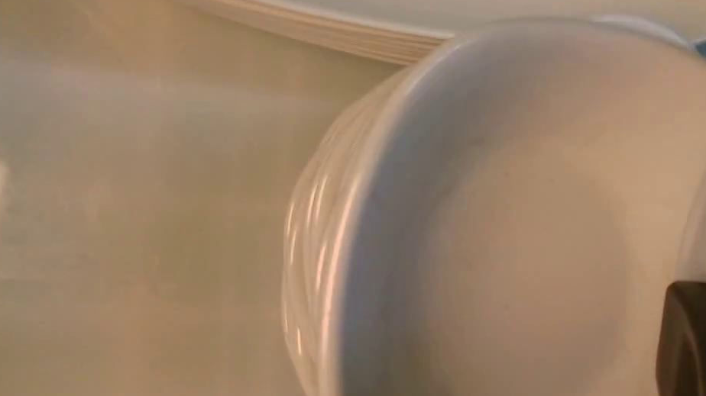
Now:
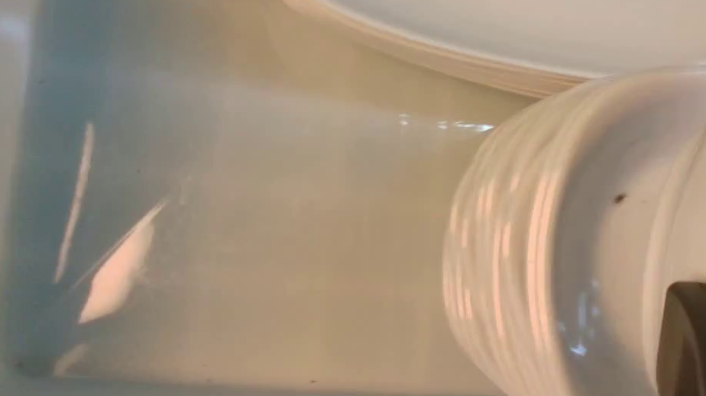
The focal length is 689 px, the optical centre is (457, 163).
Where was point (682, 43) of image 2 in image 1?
out of view
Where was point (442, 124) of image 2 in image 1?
[285, 100]
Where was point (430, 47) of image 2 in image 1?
[242, 4]
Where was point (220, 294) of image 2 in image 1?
out of view
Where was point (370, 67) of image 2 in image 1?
[186, 30]
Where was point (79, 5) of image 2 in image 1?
out of view
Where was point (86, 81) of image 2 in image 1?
out of view
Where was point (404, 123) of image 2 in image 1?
[235, 100]
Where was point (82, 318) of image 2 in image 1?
out of view
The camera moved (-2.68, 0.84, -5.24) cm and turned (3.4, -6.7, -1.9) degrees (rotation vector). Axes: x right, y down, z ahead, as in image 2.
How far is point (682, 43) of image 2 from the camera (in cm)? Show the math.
In image 1: out of view, so can't triangulate
Depth ≈ 28.1 cm
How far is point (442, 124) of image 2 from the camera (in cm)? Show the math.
In image 1: (285, 100)
Lens distortion: small
With the camera's turn undone = (285, 100) rotated by (-3.4, 6.7, 1.9) degrees = (370, 138)
Shift in x = 370 − 442 = -72 px
Pixels from centre = 370 − 457 = -87 px
Depth = (focal length × move right − pixels from centre × move ahead) / shift = (689 × (-2.68) − (-87) × (-5.24)) / (-72) = (-1846.52 − 455.88) / (-72) = -2302.4 / (-72) = 32.0 cm
